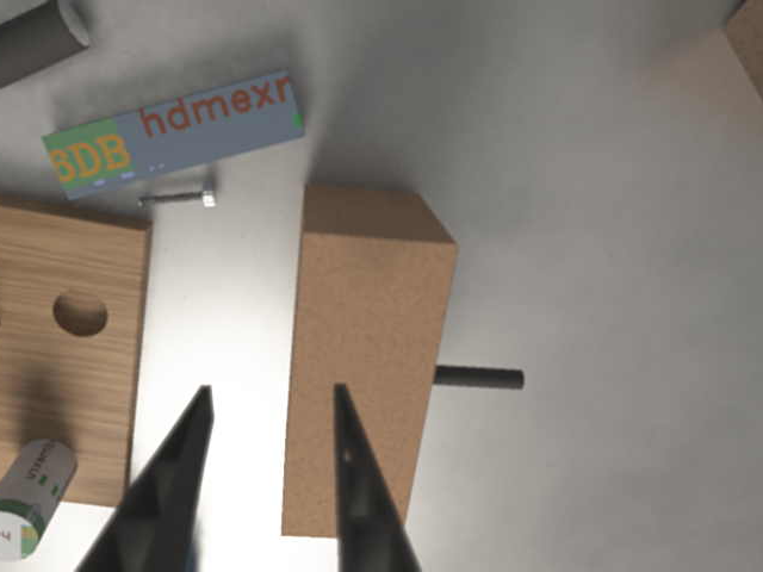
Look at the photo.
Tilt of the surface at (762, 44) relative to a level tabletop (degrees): 90°
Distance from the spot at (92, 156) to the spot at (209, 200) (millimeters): 36mm
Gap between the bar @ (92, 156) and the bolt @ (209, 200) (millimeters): 6mm
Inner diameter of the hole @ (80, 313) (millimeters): 18mm
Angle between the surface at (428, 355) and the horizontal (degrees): 0°
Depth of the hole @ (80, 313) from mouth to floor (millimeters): 6mm
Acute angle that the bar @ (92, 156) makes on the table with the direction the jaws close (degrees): 15°
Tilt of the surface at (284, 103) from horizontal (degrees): 0°
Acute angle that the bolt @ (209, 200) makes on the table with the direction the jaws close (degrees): 6°
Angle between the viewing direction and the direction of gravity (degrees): 24°
